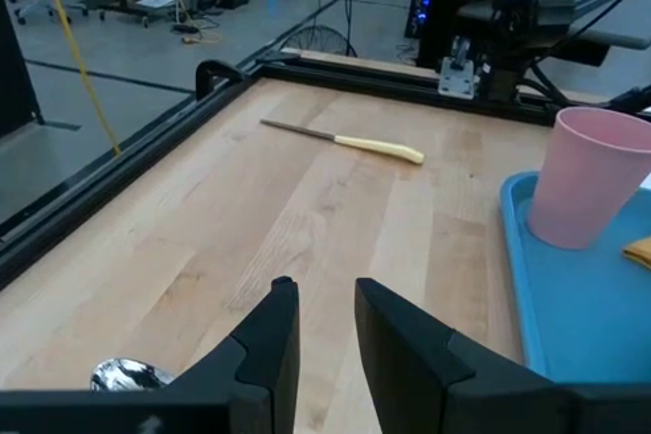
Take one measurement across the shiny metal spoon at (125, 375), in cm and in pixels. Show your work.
True span ≈ 4.4 cm
Opposite edges: (91, 375), (171, 375)
Span in the image = 171 − 91 = 80 px
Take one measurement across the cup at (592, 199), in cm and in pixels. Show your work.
True span ≈ 11.8 cm
Opposite edges: (577, 247), (621, 114)
Span in the image = √((621 − 577)² + (247 − 114)²) = 140 px
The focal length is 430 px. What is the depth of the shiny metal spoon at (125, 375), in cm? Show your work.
Depth = focal length × true span ÷ span in the image = 430 × 4.4 ÷ 80 = 23.7 cm
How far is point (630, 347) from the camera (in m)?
0.303
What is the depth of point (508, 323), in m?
0.318
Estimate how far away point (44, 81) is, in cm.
289.1
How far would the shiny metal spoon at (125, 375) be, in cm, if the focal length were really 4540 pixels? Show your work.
Depth = focal length × true span ÷ span in the image = 4540 × 4.4 ÷ 80 = 249.7 cm
